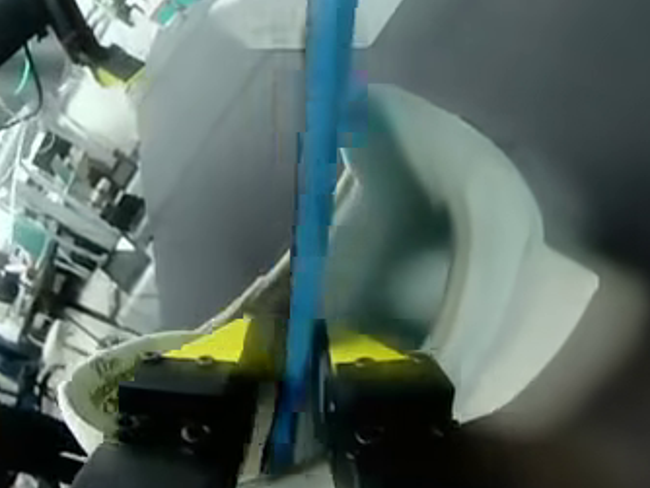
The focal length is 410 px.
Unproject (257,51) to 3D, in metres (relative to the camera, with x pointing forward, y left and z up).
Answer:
(0.613, 0.108, 0.312)

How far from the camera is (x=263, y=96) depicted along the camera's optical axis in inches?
19.66

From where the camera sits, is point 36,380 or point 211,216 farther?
point 36,380

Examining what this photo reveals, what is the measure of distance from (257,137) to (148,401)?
1.361ft

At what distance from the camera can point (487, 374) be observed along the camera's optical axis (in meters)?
0.150

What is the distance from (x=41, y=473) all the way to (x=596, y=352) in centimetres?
230.3

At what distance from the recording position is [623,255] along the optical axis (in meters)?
0.141

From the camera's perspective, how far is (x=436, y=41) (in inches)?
11.23

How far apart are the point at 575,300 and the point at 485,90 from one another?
0.148 m

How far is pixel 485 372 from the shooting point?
0.150m

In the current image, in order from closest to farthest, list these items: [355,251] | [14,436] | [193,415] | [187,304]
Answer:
[193,415], [355,251], [187,304], [14,436]

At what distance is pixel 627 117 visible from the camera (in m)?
0.155

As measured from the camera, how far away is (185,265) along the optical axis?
44.9 cm

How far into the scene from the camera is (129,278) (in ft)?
6.262

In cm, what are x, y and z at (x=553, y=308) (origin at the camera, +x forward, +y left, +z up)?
(14.5, -9.0, -2.9)

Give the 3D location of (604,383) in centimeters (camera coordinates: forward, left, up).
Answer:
(12.8, -10.9, -6.1)

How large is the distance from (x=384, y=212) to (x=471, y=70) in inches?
6.84

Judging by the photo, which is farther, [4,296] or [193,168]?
[4,296]

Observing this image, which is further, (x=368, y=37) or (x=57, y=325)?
(x=57, y=325)

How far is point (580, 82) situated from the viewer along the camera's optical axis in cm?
18.1

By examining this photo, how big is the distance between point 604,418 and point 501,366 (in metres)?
0.052

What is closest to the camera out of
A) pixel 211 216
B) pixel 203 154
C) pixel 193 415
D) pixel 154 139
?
pixel 193 415

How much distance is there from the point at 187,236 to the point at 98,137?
3.859 metres
